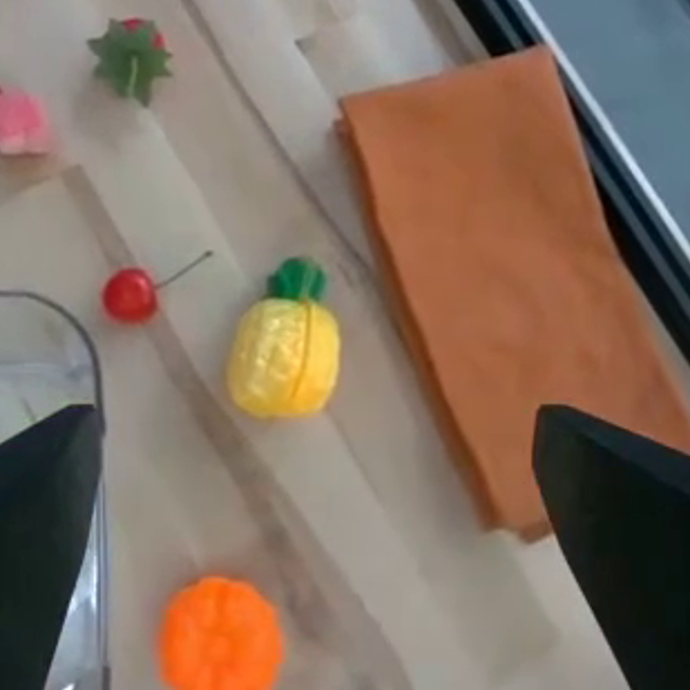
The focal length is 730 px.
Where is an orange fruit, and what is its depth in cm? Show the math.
Position in the image: (222, 644)
Endpoints: (157, 643), (284, 643)
Apparent size = 284 - 157 = 127 px
Physical size ~ 5.2 cm
Depth = focal length * physical size / apparent size = 730 * 5.2 / 127 = 29.9 cm
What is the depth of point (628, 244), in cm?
38.3
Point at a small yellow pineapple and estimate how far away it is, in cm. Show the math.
Position in the image: (289, 356)
Endpoints: (235, 338), (340, 338)
Apparent size = 340 - 235 = 105 px
Physical size ~ 4.7 cm
Depth = focal length * physical size / apparent size = 730 * 4.7 / 105 = 32.7 cm
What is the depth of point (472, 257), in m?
0.368
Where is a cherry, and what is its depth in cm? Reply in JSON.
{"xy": [132, 293], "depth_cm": 33.2}
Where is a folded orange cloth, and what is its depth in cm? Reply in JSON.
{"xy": [508, 273], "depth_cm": 37.0}
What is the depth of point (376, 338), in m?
0.365
